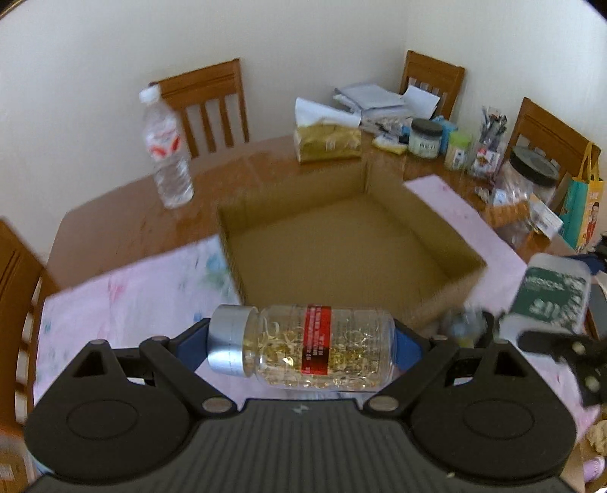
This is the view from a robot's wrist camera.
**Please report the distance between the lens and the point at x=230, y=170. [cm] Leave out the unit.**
54.7

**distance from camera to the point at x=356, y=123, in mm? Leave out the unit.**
482

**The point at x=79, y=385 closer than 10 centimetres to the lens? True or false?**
true

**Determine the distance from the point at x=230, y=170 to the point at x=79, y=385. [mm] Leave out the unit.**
542

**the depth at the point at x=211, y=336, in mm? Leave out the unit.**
123

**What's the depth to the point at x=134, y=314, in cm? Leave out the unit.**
32.2

